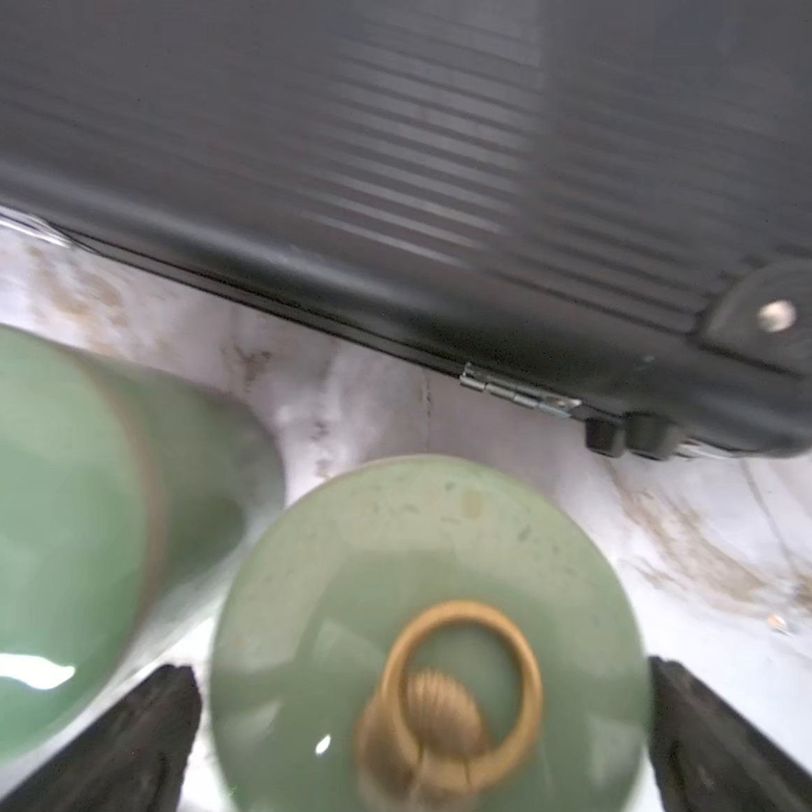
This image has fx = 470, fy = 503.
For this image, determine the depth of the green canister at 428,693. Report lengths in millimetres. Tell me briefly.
I'd estimate 71mm.

